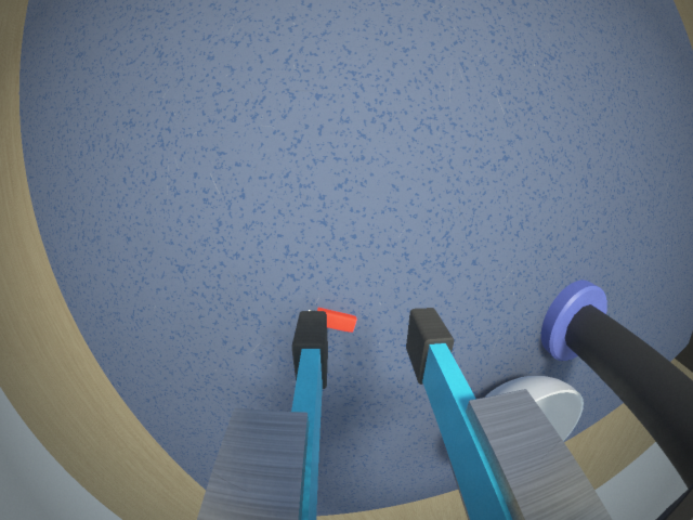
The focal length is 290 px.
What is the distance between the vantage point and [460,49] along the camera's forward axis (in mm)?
170

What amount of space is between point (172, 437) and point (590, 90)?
0.636 meters

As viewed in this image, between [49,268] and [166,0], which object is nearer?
[166,0]

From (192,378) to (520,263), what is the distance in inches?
13.38

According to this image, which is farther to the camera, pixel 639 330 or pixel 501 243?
pixel 639 330

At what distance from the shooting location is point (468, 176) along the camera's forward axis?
20.1cm

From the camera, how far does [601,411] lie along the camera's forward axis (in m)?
0.307

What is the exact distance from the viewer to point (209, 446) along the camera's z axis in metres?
0.290

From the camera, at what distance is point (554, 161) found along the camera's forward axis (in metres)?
0.196

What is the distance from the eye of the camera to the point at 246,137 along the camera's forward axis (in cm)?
19.0

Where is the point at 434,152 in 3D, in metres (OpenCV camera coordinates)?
(0.065, -0.080, 0.196)

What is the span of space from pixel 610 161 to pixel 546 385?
232 mm

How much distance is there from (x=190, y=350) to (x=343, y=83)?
0.887 ft

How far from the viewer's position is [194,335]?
0.780 ft

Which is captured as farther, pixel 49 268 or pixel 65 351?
pixel 65 351

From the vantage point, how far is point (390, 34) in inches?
6.60

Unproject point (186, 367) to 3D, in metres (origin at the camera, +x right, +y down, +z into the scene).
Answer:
(-0.164, 0.111, 0.250)
